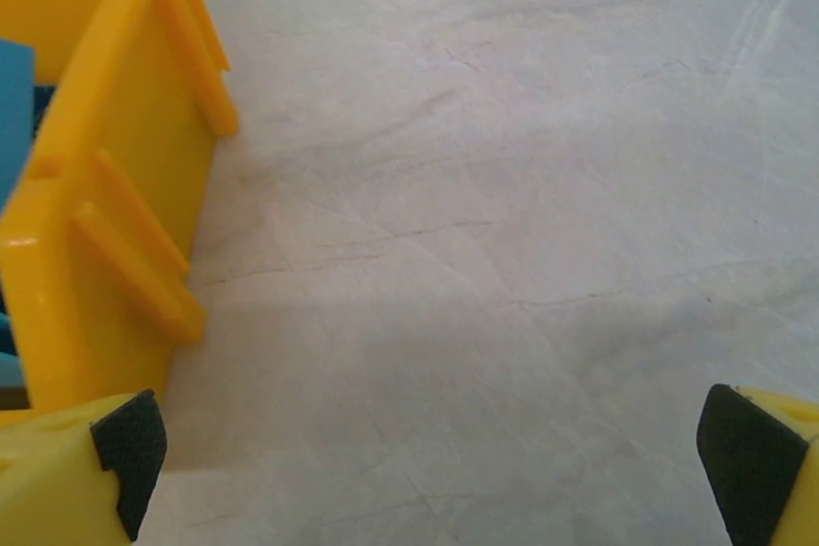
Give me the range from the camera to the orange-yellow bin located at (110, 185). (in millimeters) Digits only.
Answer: 125
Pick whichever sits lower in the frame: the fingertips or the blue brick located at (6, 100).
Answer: the fingertips
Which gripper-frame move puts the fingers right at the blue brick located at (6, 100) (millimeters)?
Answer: left by 129, up by 30, forward by 95
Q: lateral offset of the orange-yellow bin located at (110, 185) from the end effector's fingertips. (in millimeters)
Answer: left by 74
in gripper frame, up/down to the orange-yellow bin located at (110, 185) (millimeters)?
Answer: up by 23
